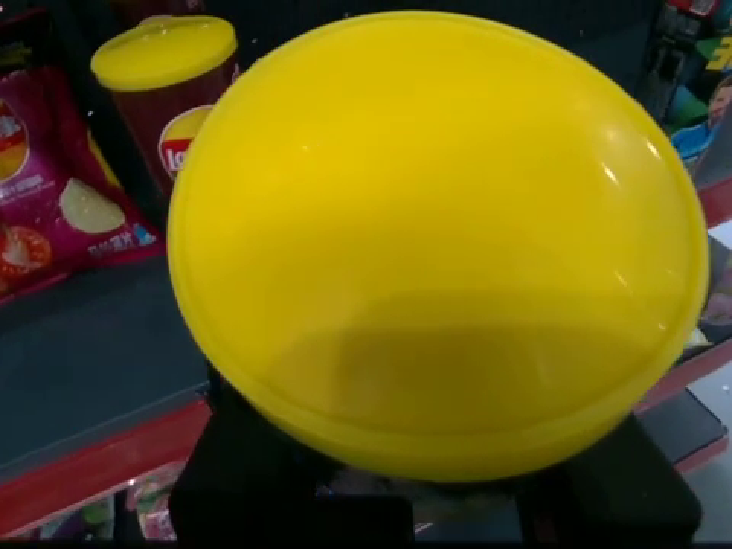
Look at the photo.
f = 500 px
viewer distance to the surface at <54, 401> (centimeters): 34.8
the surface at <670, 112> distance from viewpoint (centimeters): 39.4
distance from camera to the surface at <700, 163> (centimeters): 43.2
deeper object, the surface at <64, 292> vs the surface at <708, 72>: surface at <64, 292>
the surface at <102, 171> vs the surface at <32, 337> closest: surface at <32, 337>
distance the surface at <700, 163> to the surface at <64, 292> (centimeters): 57.0
